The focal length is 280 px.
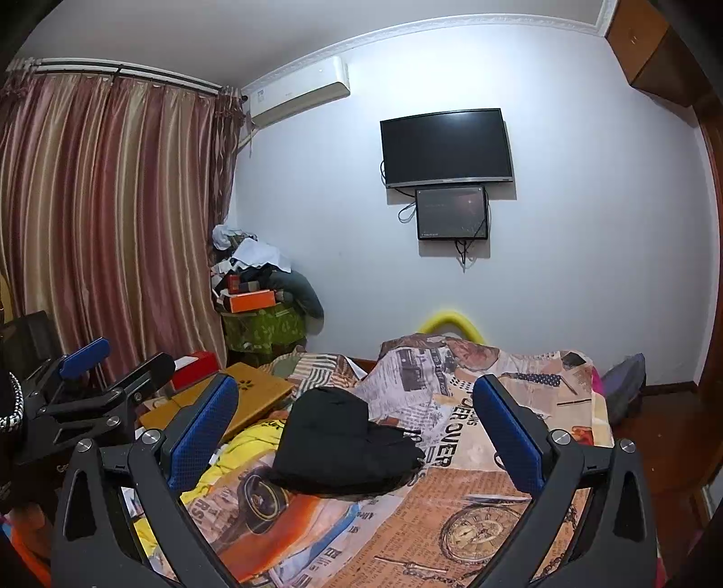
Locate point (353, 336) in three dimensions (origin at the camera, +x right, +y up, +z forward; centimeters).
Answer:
(0.4, -24.4, 186.5)

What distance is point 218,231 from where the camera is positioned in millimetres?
1885

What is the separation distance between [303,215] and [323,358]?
106.8cm

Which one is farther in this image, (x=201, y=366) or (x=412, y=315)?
(x=412, y=315)

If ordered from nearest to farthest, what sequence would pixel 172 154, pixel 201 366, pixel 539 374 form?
pixel 539 374
pixel 201 366
pixel 172 154

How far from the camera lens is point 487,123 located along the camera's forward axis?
3.772 ft

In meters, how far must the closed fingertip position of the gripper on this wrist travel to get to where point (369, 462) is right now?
0.376

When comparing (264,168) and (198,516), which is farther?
(264,168)

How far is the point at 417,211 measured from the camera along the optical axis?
4.700ft

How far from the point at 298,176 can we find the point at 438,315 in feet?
4.350

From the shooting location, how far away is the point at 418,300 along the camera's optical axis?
1.617 meters

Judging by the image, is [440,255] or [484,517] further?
[440,255]

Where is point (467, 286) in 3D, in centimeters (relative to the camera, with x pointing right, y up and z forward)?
(64.1, 7.8, 147.1)

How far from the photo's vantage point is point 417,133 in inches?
52.37

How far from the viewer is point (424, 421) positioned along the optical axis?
0.608m

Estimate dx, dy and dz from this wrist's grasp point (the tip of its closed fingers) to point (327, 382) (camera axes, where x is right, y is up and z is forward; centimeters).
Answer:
(-10.4, -29.9, 97.3)

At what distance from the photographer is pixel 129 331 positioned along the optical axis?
1238mm

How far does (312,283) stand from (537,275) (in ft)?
4.723

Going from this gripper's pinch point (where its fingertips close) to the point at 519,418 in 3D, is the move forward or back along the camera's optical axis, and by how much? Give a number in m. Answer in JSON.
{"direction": "back", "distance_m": 0.049}

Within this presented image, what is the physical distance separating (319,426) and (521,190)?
4.820 ft

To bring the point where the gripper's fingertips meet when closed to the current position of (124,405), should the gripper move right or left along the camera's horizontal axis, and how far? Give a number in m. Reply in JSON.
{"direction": "left", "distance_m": 0.098}

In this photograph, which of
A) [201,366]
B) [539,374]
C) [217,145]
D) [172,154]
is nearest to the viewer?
[539,374]

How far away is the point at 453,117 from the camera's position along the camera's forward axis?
1.220 metres

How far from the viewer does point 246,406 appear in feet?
2.569

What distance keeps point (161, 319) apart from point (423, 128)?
75.88 inches

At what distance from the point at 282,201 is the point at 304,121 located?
62.8 cm

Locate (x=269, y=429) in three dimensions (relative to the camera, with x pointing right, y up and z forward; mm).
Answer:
(-193, -300, 578)
